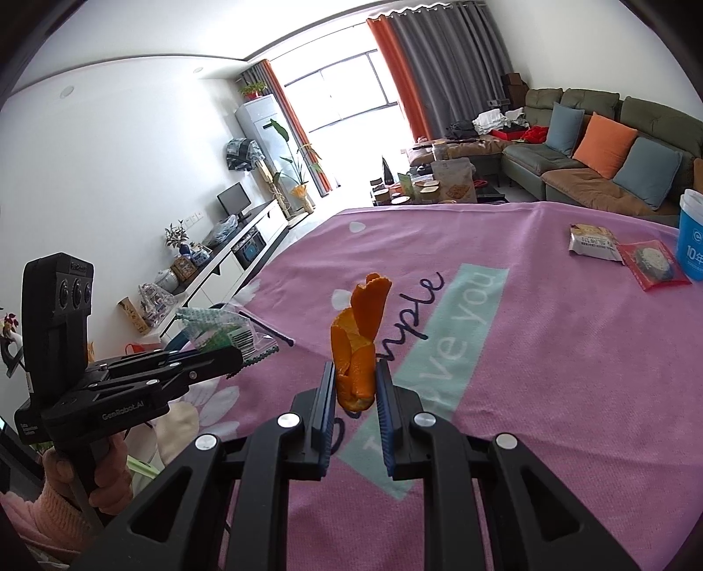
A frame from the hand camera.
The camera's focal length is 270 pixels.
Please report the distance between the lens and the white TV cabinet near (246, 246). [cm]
218.6 centimetres
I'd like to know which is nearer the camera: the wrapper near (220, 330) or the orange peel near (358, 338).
the orange peel
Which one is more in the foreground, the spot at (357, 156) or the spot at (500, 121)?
the spot at (500, 121)
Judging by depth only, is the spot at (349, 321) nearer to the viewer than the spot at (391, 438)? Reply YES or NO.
NO
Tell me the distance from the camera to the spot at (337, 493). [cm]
12.1 centimetres
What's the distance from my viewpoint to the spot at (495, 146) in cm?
172.1 centimetres
